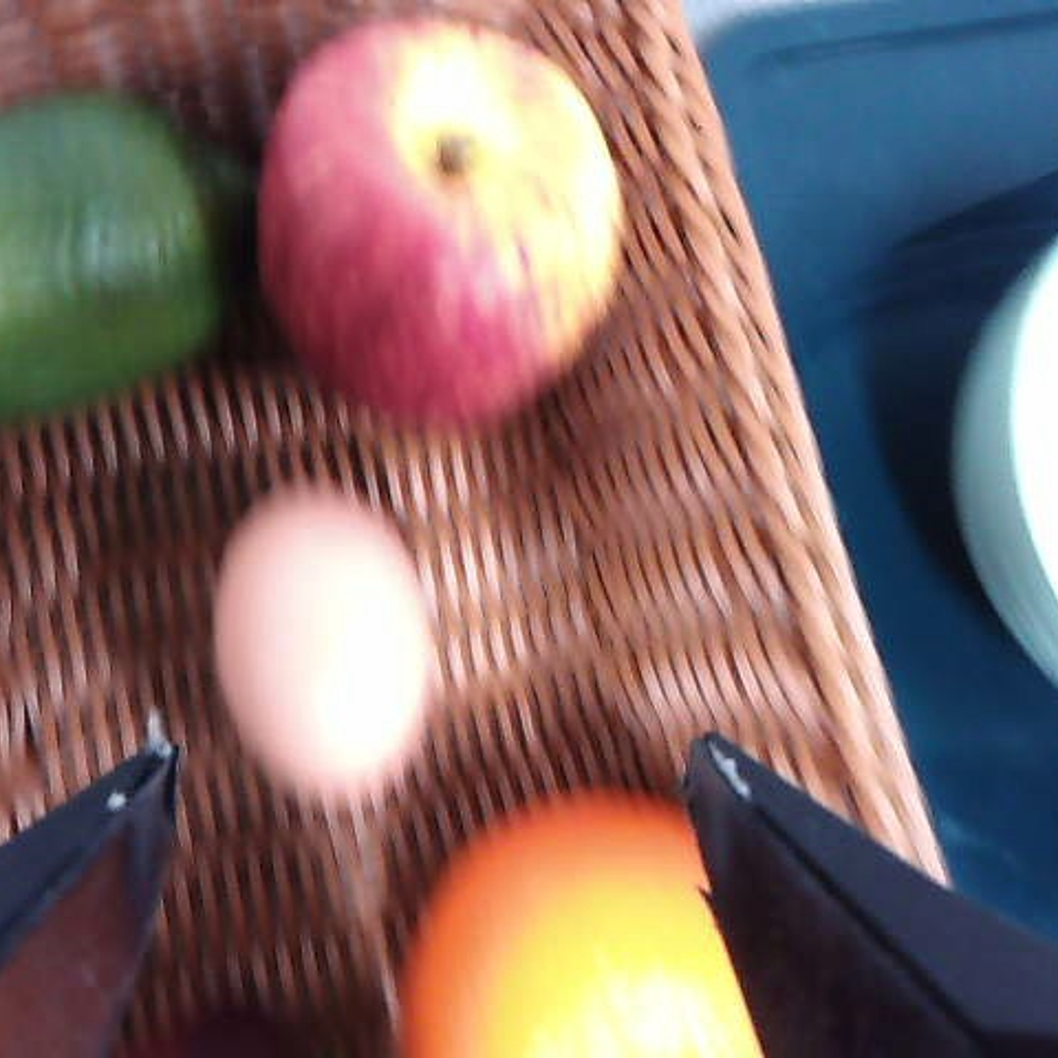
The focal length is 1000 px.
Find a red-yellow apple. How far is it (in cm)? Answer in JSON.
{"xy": [444, 203], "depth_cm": 17.2}
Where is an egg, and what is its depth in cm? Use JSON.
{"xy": [325, 655], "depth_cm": 18.9}
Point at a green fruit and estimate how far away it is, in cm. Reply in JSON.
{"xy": [36, 254], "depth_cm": 17.9}
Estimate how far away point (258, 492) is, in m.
0.232
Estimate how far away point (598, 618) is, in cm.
23.9
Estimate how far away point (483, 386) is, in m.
0.193
